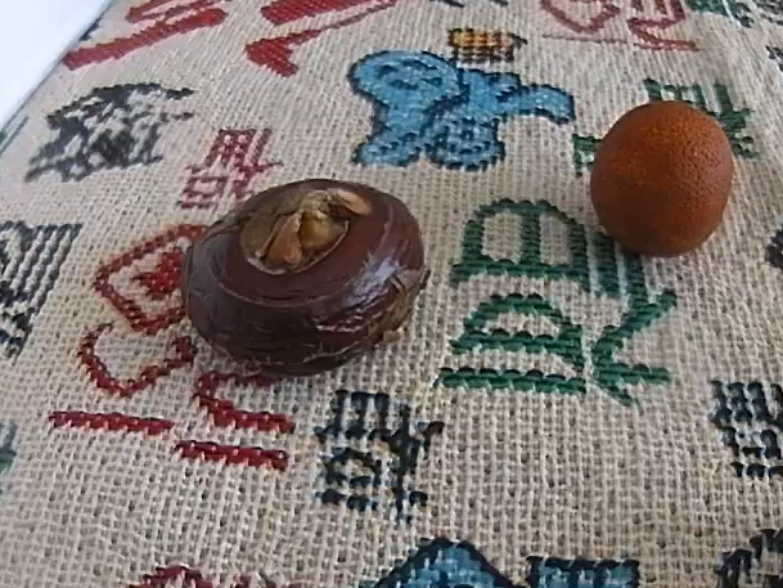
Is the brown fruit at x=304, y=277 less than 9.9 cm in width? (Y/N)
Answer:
Y
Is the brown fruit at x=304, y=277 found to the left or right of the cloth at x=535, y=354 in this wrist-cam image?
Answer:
left
